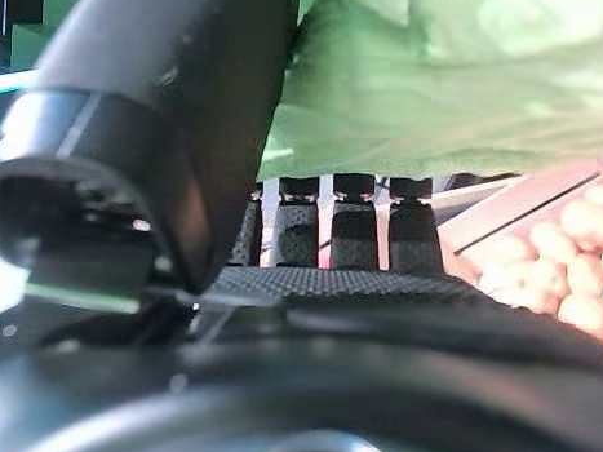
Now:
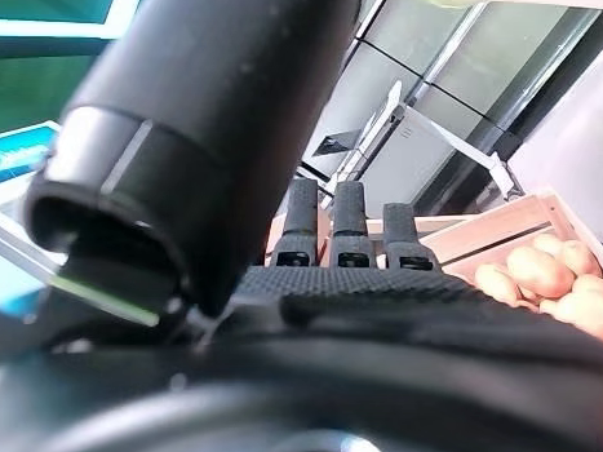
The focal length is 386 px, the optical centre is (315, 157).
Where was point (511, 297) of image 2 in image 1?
[570, 253]
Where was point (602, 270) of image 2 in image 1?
out of view
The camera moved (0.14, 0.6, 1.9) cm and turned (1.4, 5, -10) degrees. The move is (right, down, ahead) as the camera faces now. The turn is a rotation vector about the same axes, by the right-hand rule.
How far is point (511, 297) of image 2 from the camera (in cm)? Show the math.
In image 1: (570, 253)
Lens distortion: small
Corrected for the turn = (570, 253) rotated by (-1.4, -5, 10) degrees = (506, 296)
Disparity in x = 506 - 511 = -5 px, too small to triangulate
Estimated depth ~ 58.1 cm
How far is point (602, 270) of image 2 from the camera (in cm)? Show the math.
In image 1: out of view, so can't triangulate
Estimated depth ~ 54.5 cm
